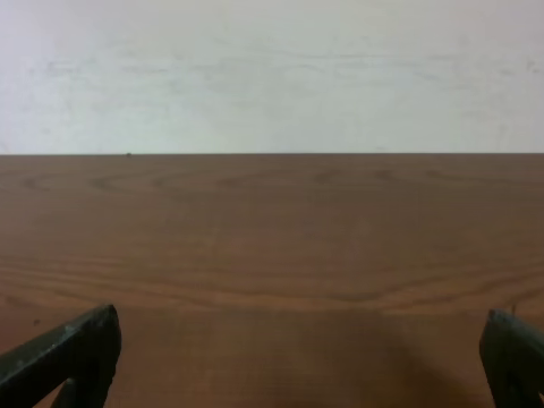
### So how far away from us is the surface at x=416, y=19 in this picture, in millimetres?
About 489 millimetres.

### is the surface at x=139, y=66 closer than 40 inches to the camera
Yes.

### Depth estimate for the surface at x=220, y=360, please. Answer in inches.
About 11.2 inches.

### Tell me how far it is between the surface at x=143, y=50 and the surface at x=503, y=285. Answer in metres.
About 0.555 metres.

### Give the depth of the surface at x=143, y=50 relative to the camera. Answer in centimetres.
About 55.4 centimetres.

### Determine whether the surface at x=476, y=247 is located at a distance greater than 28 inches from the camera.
No.

